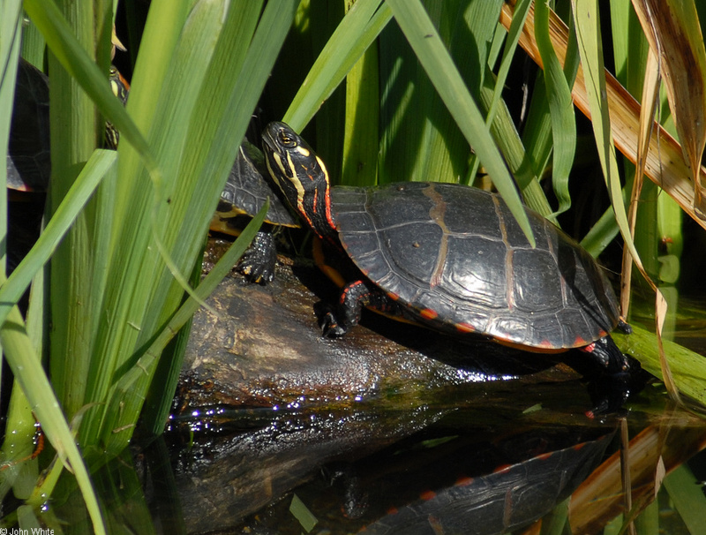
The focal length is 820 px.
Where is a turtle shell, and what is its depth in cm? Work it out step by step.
Position in the image: (474, 265)
Edges: (334, 207), (617, 320)
Size in the image = √((617 − 334)² + (320 − 207)²) = 305 px
Actual size ≈ 13.0 cm
Depth = focal length × actual size / size in the image = 820 × 13.0 / 305 = 35.0 cm
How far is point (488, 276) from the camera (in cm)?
34.6
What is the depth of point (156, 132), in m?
0.23
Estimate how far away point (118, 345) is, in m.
0.26
